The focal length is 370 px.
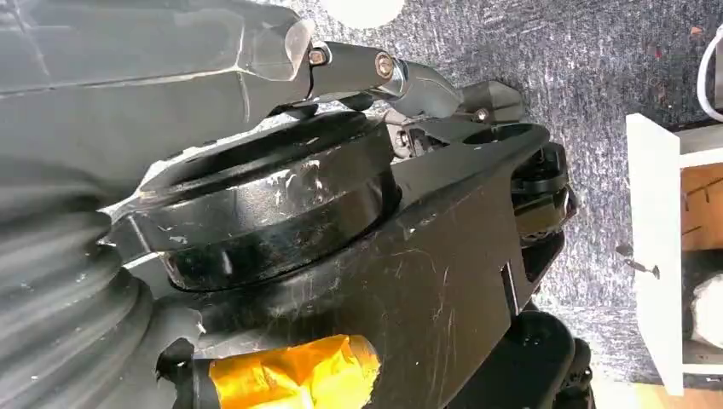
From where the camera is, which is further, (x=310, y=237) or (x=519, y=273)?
(x=519, y=273)

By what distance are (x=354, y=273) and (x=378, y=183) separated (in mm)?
28

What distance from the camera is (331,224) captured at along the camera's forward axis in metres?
0.10

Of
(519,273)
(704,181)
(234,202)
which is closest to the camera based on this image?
(234,202)

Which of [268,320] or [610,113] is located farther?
[610,113]

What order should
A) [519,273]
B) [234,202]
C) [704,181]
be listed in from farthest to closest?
[704,181] → [519,273] → [234,202]

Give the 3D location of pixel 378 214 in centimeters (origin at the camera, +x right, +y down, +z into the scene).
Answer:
(0.3, 0.2, 10.9)

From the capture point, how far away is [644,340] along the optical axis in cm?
36.5

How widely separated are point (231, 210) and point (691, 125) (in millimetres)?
370

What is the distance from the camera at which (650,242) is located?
30.8 centimetres

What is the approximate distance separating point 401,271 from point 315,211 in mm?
31

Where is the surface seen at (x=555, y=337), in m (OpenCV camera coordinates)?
(0.106, 0.075, 0.206)

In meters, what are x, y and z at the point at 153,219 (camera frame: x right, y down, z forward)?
(-0.054, 0.003, 0.091)

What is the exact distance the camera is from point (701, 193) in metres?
0.32

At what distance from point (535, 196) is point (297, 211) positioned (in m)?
0.11

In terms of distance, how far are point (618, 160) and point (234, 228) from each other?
0.36m

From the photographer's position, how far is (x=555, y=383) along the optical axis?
18.2 cm

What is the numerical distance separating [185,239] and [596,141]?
0.36m

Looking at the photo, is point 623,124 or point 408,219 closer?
point 408,219

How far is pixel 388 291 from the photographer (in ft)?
0.34

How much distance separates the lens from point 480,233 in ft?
0.42

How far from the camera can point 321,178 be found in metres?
0.09

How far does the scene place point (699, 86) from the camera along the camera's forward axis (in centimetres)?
28.3
